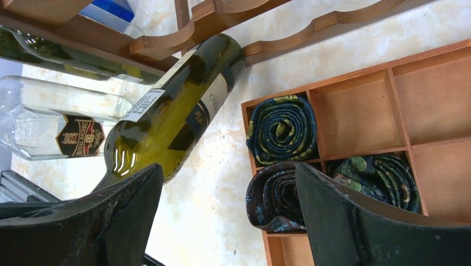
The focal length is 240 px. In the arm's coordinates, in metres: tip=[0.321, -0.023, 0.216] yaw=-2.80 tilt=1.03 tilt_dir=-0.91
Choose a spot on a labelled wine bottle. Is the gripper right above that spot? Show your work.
Labelled wine bottle: pixel (49, 130)
Going straight down, the gripper lands at: (283, 161)
Error right in the image ≈ -0.285 m
Error up in the image ≈ 0.038 m
Image right, in the arm's axes = (cos(yaw), sin(yaw)) = (cos(-2.80), sin(-2.80)) = (-0.942, -0.335)
Image up, in the arm's axes = (-sin(yaw), cos(yaw)) = (0.335, -0.942)
Move = error right * image right + error up * image up = -0.285 * (-0.942, -0.335) + 0.038 * (0.335, -0.942) = (0.281, 0.060) m
Goal = tip + move = (0.321, -0.023) + (0.281, 0.060) = (0.602, 0.037) m
Distance to move = sqrt(0.281^2 + 0.060^2) = 0.287 m
Lined up (within 0.02 m)? 0.287 >= 0.02, so no
